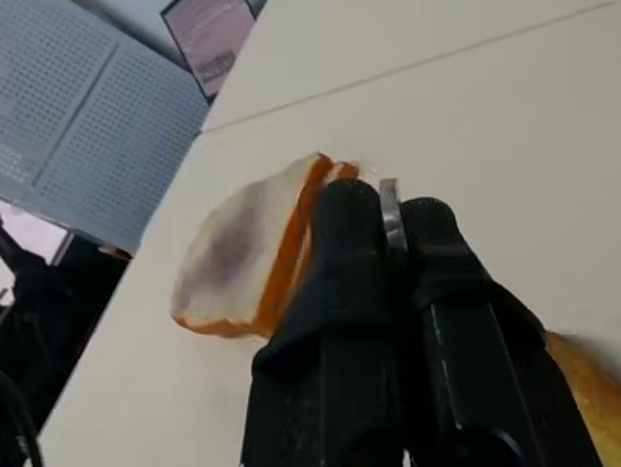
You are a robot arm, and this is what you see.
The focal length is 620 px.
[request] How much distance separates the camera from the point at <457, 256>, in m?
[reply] 0.080 m.
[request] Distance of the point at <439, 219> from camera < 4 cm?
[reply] No.
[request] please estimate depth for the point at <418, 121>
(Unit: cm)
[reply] 32.9 cm.
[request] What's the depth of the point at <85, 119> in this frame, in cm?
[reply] 148.8 cm.
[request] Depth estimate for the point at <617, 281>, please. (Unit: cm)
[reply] 19.0 cm.
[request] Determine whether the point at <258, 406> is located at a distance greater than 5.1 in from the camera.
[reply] No.
